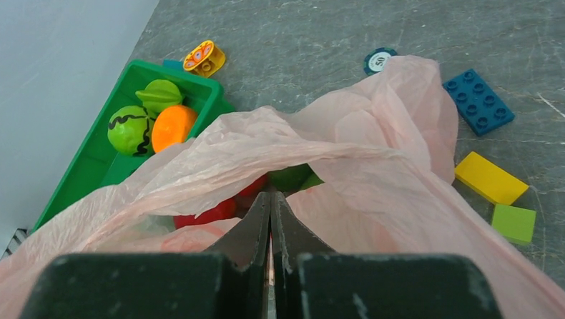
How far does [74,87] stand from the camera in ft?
2.166

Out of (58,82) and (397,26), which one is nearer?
(397,26)

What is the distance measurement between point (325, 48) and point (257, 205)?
343 millimetres

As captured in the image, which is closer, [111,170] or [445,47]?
[445,47]

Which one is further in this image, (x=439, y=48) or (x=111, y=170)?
(x=111, y=170)

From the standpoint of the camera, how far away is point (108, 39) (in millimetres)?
694

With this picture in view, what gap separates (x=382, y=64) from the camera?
361 millimetres

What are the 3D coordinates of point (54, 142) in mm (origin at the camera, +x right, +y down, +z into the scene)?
(-497, -37, 655)

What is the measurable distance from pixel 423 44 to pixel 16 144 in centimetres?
74.5

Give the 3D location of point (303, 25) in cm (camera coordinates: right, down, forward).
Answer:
(3.0, -19.3, 44.7)

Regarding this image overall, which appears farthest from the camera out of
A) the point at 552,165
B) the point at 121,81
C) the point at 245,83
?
the point at 121,81

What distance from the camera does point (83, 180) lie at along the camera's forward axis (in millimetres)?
518

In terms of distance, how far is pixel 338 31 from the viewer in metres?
0.412

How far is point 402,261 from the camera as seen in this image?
34 mm

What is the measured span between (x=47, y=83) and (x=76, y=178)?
25.7 centimetres

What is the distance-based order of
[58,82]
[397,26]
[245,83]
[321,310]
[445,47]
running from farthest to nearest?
[58,82]
[245,83]
[397,26]
[445,47]
[321,310]

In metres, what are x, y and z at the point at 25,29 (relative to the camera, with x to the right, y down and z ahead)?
(-0.488, -0.247, 0.571)

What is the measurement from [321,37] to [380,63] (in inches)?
3.98

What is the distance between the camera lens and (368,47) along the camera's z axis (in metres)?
0.383

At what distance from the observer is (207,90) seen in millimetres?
422

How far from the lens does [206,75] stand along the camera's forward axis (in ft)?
1.655

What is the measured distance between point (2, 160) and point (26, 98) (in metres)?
0.130

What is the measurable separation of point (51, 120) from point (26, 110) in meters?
0.046
